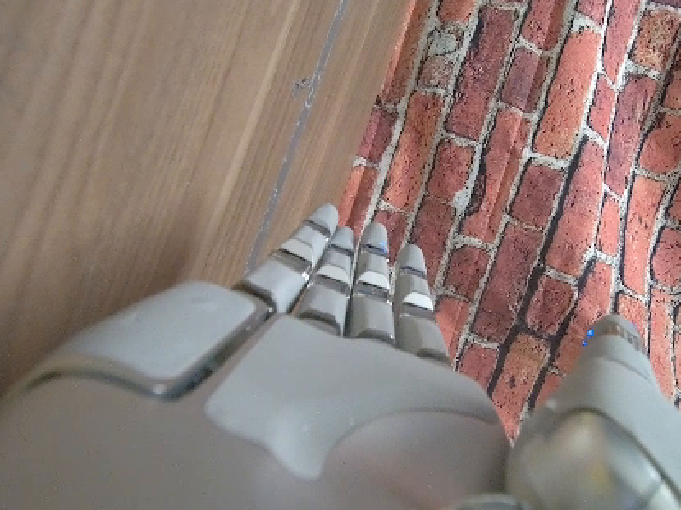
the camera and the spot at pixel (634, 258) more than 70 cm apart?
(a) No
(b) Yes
a
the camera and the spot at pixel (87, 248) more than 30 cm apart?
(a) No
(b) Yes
a
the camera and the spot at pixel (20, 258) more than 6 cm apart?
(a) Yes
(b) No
a
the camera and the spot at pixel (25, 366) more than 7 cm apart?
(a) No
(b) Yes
b
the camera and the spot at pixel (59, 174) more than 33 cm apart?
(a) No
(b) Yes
a
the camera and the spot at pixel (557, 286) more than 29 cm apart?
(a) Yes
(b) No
a
